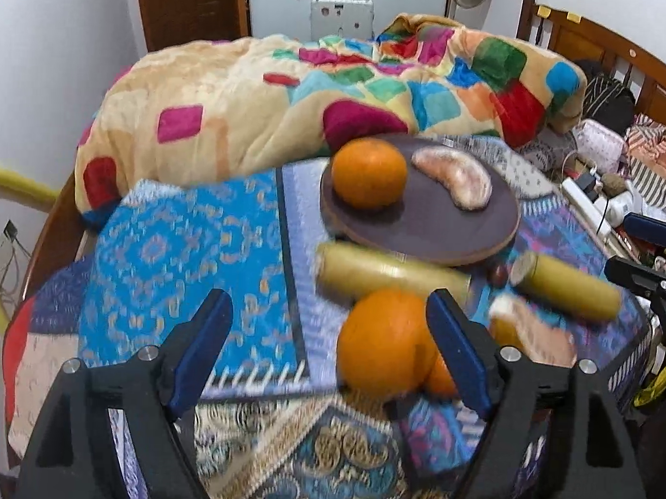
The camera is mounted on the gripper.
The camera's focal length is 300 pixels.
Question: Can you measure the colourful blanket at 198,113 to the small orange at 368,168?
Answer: About 39.5 centimeters.

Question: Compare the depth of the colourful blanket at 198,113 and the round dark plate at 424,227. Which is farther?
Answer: The colourful blanket.

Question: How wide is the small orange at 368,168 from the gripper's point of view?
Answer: About 6.4 centimeters.

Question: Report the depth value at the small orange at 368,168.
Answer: About 23.9 centimeters.

